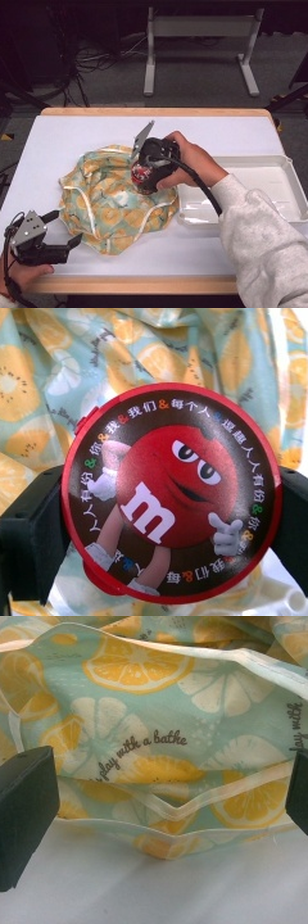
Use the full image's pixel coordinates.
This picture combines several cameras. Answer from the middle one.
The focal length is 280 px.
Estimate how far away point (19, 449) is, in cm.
18.2
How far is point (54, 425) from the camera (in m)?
0.192
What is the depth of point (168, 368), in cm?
21.5
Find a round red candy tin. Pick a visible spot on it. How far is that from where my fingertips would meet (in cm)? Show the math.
Where the fingertips would meet: at (162, 478), depth ≈ 11.2 cm
Round red candy tin: at (171, 494), depth ≈ 8.1 cm
Ahead = object depth - fingertip depth = 8.1 - 11.2 = -3.1 cm
Right of the fingertips ≈ 0.0 cm
Down from the fingertips ≈ 0.3 cm
Distance = √(ahead² + right² + down²) = √((-3.1)² + 0.0² + 0.3²) = 3.1 cm
